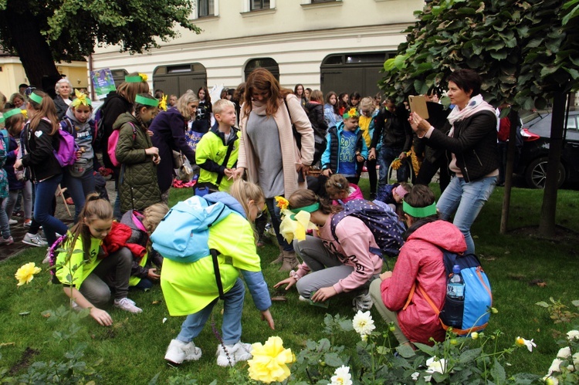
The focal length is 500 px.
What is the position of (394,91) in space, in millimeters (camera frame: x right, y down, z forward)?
(1172, -1125, 5555)

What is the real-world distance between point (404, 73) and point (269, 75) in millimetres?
1649

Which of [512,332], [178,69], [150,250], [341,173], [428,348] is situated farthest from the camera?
[178,69]

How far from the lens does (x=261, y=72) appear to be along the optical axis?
4.56 m

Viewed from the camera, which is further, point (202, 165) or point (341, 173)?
point (341, 173)

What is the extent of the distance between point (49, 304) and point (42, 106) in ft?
7.25

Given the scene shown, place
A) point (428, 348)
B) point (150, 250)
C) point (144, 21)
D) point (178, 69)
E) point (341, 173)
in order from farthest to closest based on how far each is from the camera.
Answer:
point (178, 69), point (144, 21), point (341, 173), point (150, 250), point (428, 348)

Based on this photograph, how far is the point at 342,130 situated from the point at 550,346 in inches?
190

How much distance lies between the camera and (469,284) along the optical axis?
290cm

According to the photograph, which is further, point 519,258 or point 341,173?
point 341,173

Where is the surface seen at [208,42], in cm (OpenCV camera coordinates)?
(-339, -629, 2097)

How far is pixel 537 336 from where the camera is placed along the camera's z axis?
3.66m

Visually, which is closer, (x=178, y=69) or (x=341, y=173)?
(x=341, y=173)

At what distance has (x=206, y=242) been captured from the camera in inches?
121

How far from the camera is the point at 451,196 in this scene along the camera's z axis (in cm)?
468

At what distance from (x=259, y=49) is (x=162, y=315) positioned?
16690 millimetres

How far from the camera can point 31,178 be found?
5.45m

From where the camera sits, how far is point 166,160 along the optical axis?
19.1 feet

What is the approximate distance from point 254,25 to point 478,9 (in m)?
15.8

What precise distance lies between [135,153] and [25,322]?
191 centimetres

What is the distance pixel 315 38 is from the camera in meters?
18.0

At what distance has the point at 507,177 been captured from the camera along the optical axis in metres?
6.27

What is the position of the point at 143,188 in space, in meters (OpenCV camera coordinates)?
(-1.56, -0.04, 5.34)
